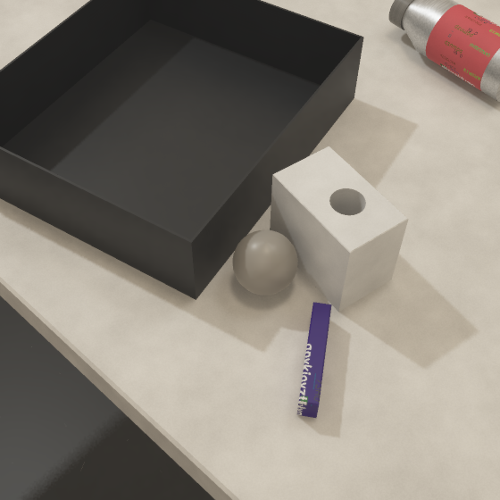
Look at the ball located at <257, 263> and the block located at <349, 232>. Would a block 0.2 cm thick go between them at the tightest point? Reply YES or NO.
YES
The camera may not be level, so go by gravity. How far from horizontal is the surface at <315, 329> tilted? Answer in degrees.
1
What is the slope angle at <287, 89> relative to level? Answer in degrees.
0
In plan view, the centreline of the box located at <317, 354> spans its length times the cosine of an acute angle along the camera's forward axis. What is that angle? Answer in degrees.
9
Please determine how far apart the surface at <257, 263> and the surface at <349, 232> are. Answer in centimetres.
5.7
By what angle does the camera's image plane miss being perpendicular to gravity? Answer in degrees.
38
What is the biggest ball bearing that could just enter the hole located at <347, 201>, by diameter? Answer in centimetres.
2.1
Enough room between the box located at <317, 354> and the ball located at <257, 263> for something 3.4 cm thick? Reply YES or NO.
NO
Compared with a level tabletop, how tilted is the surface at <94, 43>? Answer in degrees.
90
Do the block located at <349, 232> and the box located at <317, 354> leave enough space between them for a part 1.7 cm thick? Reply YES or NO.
NO
